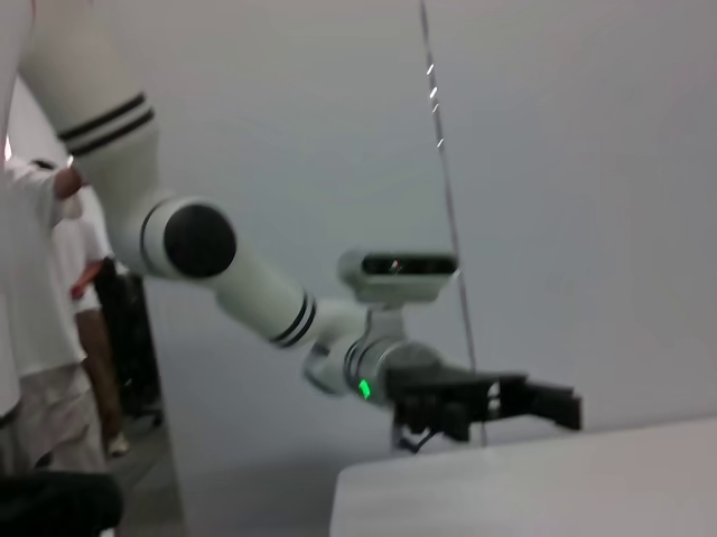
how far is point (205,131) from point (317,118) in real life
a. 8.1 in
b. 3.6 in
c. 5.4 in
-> c. 5.4 in
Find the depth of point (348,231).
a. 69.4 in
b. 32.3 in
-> b. 32.3 in
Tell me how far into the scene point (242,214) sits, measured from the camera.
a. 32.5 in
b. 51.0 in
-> a. 32.5 in
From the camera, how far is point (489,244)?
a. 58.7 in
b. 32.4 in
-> b. 32.4 in
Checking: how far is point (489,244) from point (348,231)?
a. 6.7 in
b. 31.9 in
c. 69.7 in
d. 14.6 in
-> a. 6.7 in
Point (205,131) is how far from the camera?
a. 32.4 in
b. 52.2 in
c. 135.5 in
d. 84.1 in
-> a. 32.4 in
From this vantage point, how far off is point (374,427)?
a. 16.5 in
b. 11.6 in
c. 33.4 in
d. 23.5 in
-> c. 33.4 in
